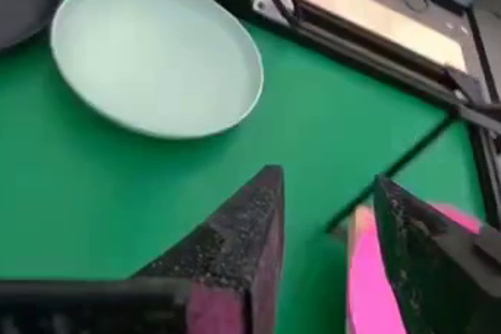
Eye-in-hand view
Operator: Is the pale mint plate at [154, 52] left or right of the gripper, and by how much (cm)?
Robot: 12.6 cm left, more or less.
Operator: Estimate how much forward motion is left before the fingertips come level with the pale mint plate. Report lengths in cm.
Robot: Something like 33.9 cm.
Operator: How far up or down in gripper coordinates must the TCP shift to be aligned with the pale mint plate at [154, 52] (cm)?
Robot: It's 5.9 cm down in the gripper's frame.
